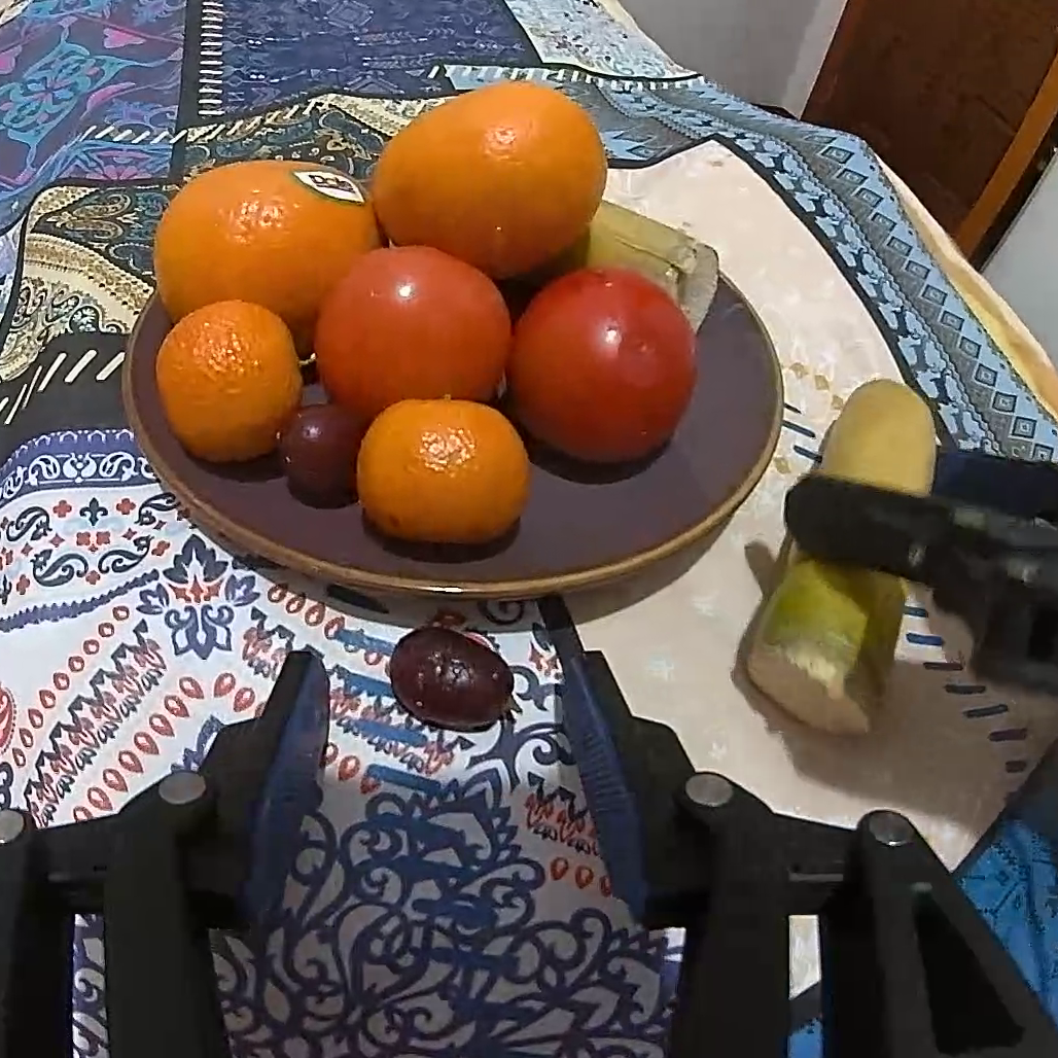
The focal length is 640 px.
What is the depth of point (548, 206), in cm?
14.1
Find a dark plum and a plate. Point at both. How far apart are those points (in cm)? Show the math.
Dark plum: pixel (452, 663), depth ~ 11.7 cm
Plate: pixel (735, 422), depth ~ 15.8 cm
Difference across the image ~ 9.2 cm
Depth difference = 15.8 - 11.7 = 4.1 cm
Distance = sqrt(difference across the image**2 + depth difference**2) = sqrt(9.2**2 + 4.1**2) = 10.1 cm
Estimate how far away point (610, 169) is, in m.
0.251
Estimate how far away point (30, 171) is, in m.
0.245
